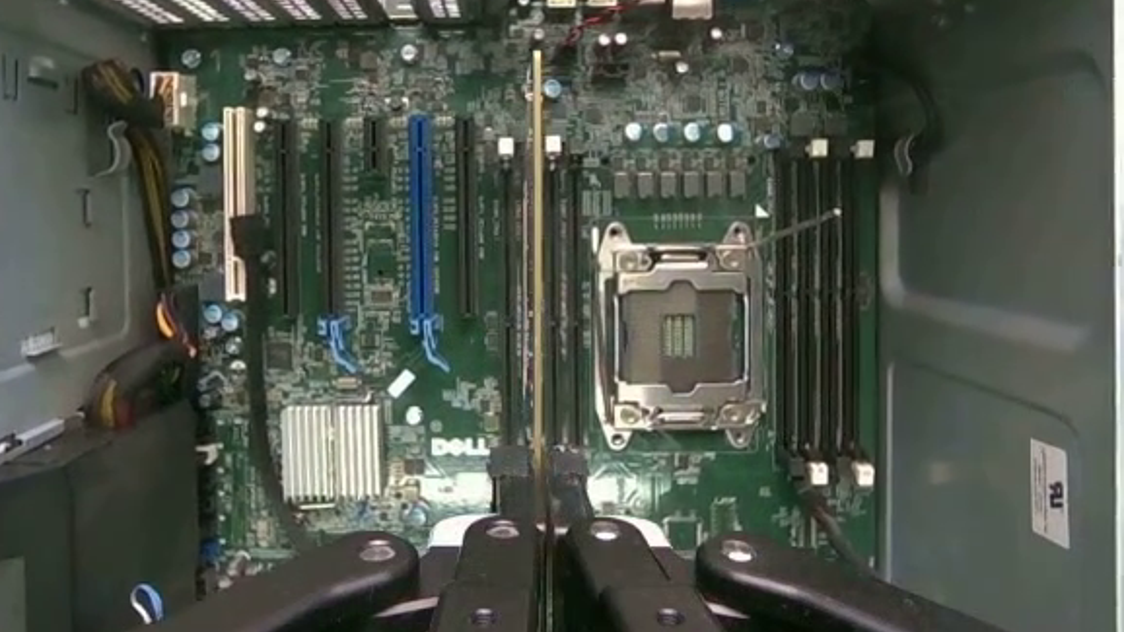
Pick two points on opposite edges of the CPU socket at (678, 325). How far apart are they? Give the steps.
True size: about 8.3 cm
Edges: (678, 244), (678, 428)
Apparent size = 428 - 244 = 184 px
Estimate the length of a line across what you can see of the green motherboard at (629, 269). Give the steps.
True size: about 30.8 cm
Edges: (201, 298), (874, 254)
Apparent size = sqrt((874 - 201)^2 + (298 - 254)^2) = 674 px
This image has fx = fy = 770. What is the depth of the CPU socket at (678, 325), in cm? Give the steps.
Distance = focal length * true size / apparent size = 770 * 8.3 / 184 = 34.7 cm
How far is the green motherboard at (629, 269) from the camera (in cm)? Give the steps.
Distance = focal length * true size / apparent size = 770 * 30.8 / 674 = 35.2 cm
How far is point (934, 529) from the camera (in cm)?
30.8
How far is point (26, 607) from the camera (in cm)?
22.6
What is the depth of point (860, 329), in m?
0.348
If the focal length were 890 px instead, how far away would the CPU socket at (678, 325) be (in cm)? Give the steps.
Distance = focal length * true size / apparent size = 890 * 8.3 / 184 = 40.1 cm
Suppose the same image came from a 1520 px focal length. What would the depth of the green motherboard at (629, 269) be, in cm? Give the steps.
Distance = focal length * true size / apparent size = 1520 * 30.8 / 674 = 69.5 cm
